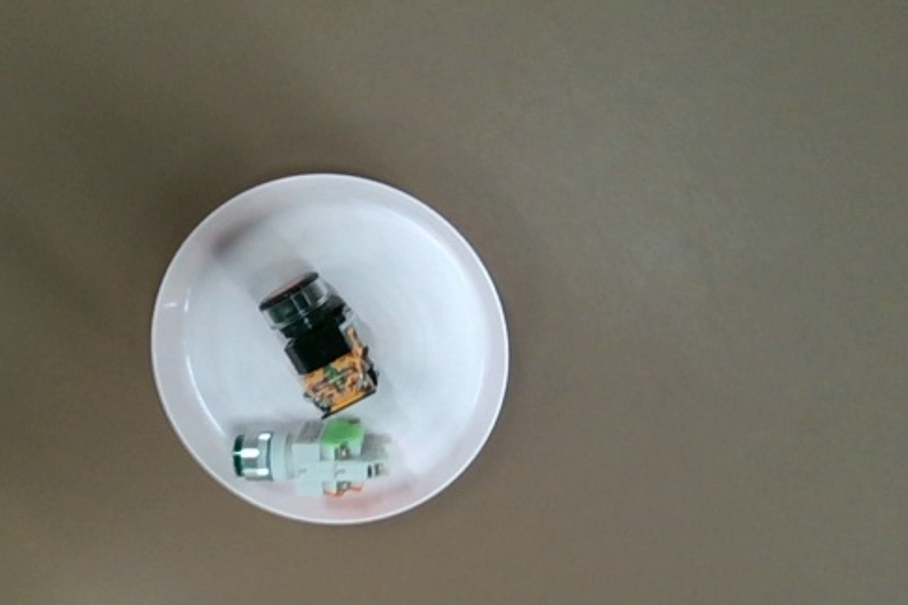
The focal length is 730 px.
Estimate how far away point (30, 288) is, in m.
0.395
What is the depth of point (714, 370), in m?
0.364
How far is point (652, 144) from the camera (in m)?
0.334
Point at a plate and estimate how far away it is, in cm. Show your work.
Pixel: (413, 284)
Opposite edges: (152, 349), (507, 349)
Apparent span = 507 - 152 = 355 px
True span ≈ 18.3 cm
Distance = focal length × true span / apparent span = 730 × 18.3 / 355 = 37.6 cm
